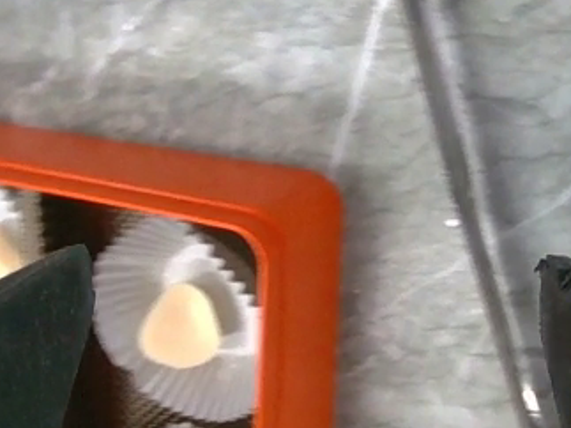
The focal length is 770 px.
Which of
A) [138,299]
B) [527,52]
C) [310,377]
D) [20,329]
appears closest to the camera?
[20,329]

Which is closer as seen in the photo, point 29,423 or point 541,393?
point 29,423

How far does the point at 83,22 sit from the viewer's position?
31.6 centimetres

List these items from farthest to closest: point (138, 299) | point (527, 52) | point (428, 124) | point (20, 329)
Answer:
point (138, 299), point (428, 124), point (527, 52), point (20, 329)

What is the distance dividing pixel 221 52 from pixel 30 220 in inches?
3.76

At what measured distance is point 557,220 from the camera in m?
0.26

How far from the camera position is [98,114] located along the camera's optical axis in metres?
0.33

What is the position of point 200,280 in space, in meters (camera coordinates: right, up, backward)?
(-0.033, -0.026, -0.311)

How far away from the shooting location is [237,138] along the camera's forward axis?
0.30m

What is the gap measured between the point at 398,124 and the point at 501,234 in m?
0.05

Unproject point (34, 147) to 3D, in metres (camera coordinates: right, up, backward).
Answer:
(-0.099, 0.027, -0.310)

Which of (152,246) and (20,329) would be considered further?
(152,246)

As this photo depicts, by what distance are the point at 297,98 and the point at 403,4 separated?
0.05 metres

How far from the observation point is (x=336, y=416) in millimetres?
322

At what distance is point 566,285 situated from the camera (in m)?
0.13

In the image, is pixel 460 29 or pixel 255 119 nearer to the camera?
pixel 460 29

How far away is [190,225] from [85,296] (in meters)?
0.13

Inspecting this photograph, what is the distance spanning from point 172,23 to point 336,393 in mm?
162

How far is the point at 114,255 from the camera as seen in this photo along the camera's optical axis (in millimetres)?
306

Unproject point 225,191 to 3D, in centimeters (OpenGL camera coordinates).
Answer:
(-2.0, 0.8, -26.3)

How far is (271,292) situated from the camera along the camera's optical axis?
9.66 inches

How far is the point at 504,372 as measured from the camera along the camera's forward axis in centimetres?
28.3

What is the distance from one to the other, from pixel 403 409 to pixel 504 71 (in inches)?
5.50
